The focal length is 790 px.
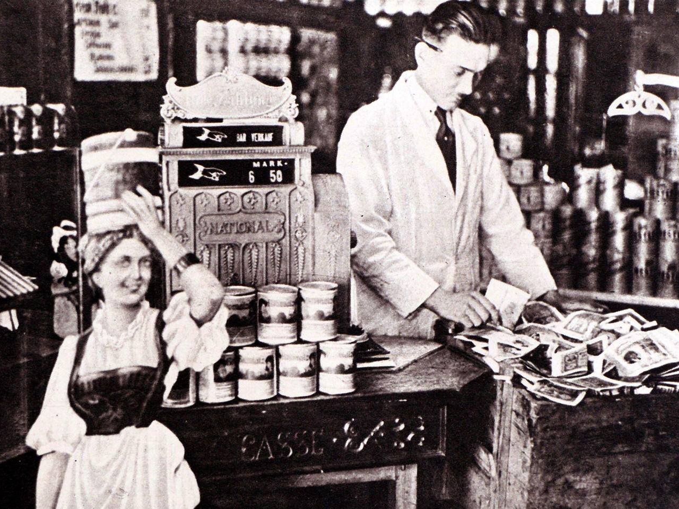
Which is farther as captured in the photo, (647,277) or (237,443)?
(647,277)

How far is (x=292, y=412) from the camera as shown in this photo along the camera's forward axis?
2.32 metres

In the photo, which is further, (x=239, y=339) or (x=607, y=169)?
(x=607, y=169)

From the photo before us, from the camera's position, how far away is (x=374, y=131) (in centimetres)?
287

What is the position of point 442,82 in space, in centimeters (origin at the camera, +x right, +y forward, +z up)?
(38, 291, 63)

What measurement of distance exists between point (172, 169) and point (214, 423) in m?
0.77

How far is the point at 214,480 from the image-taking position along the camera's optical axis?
2.36 metres

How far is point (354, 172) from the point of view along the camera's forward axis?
2.88m

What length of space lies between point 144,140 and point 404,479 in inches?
52.7

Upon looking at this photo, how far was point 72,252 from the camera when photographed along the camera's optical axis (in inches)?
98.3

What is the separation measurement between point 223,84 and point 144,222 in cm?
49

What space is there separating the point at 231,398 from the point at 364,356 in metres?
0.49

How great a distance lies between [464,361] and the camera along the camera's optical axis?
2.62m

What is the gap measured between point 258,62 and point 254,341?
0.98 m

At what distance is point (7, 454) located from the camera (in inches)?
91.8

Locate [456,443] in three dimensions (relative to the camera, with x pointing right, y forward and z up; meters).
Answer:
(0.39, 2.60, -0.62)

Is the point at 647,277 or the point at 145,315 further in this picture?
the point at 647,277

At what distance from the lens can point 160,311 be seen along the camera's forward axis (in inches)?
95.2

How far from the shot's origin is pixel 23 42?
2.44 metres

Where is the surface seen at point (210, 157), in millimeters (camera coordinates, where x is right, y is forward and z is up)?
(-395, 2414, 296)

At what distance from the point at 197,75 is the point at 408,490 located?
1.53 metres
